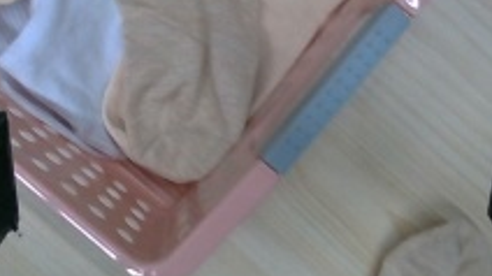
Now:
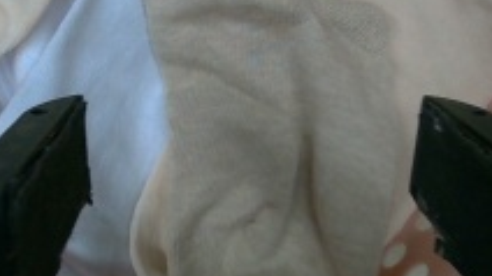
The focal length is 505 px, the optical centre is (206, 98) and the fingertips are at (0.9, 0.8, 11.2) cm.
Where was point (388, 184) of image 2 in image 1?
[254, 66]
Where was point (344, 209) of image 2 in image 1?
[227, 80]
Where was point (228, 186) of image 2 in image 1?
[160, 74]
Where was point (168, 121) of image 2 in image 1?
[123, 37]
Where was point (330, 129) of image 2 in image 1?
[218, 34]
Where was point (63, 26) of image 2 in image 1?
out of view
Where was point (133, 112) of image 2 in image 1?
[102, 32]
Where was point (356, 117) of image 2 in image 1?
[233, 27]
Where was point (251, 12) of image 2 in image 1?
out of view
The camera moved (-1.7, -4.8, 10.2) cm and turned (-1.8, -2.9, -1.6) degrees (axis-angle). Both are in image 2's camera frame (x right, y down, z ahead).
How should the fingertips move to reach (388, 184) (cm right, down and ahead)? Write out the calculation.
In image 1: (254, 66)
Lens distortion: small
With the camera's turn undone = (254, 66) rotated by (1.8, 2.9, 1.6) degrees = (281, 52)
Parallax in y = 52 - 184 = -132 px
Pixels from centre = 52 - 98 = -46 px
Depth = (focal length * move down - pixels from centre * move ahead) / parallax = (505 * (-4.8) - (-46) * 10.2) / (-132) = (-2424 - (-469.2)) / (-132) = -1954.8 / (-132) = 14.8 cm
Right of the camera = (x - centre x) * depth / focal length = (388 - 206) * 14.8 / 505 = 5.3 cm
Down from the camera = (y - centre y) * depth / focal length = (184 - 98) * 14.8 / 505 = 2.5 cm
From the fingertips = (right, down, depth) - fingertips = (5.3, 2.5, 14.8) - (0.9, 0.8, 11.2) = (4.4, 1.7, 3.6) cm
Would closing now pinch that exact spot? no
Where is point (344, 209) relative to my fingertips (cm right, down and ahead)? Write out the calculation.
In image 1: (227, 80)
Lens distortion: small
With the camera's turn undone = (227, 80) rotated by (1.8, 2.9, 1.6) degrees = (253, 65)
Parallax in y = 65 - 209 = -144 px
Pixels from centre = 65 - 98 = -33 px
Depth = (focal length * move down - pixels from centre * move ahead) / parallax = (505 * (-4.8) - (-33) * 10.2) / (-144) = (-2424 - (-336.6)) / (-144) = -2087.4 / (-144) = 14.5 cm
Right of the camera = (x - centre x) * depth / focal length = (344 - 206) * 14.5 / 505 = 4.0 cm
Down from the camera = (y - centre y) * depth / focal length = (209 - 98) * 14.5 / 505 = 3.2 cm
From the fingertips = (right, down, depth) - fingertips = (4.0, 3.2, 14.5) - (0.9, 0.8, 11.2) = (3.1, 2.4, 3.3) cm
Would closing now pinch that exact spot? no
